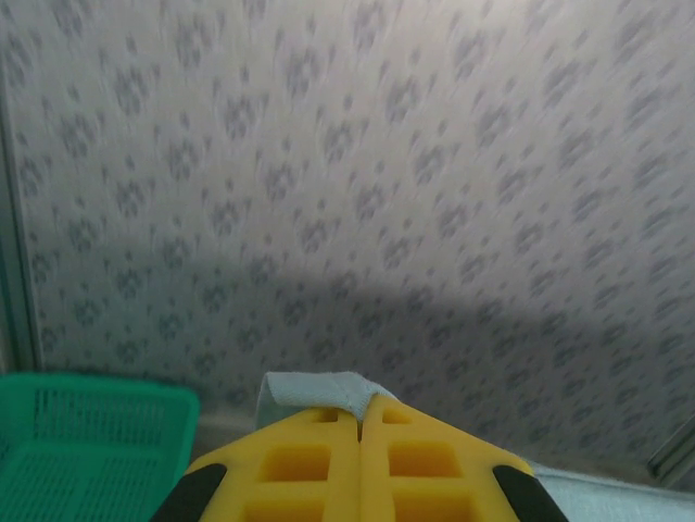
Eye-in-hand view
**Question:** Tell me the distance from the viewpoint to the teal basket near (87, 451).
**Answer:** roughly 59.4 cm

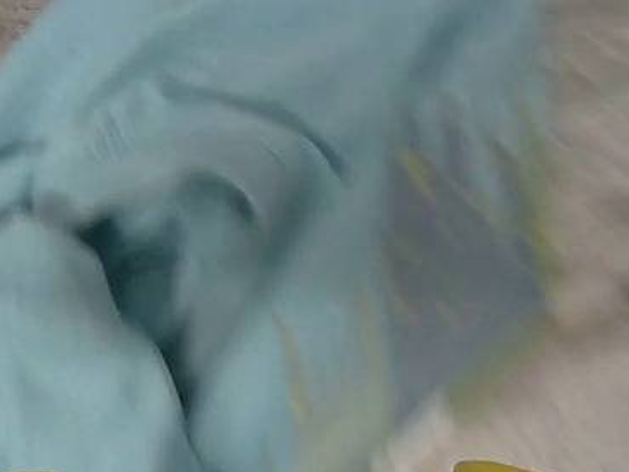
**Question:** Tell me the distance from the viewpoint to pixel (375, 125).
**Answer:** roughly 19.0 cm

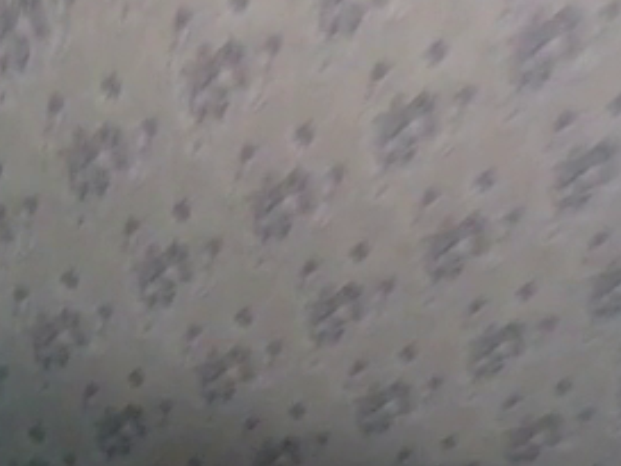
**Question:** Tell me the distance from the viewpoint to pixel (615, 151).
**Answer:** roughly 56.7 cm

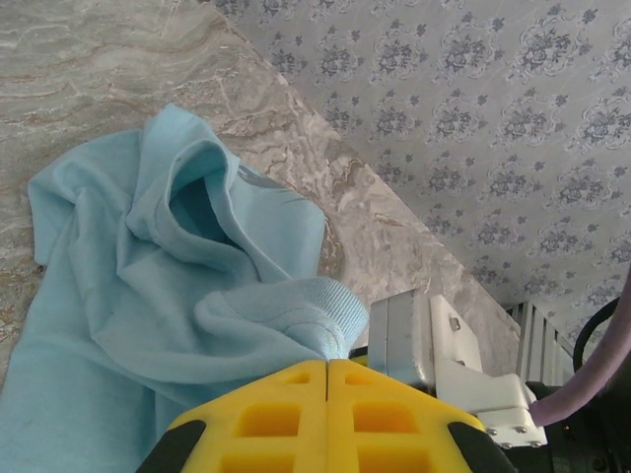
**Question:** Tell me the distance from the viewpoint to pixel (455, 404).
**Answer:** roughly 13.2 cm

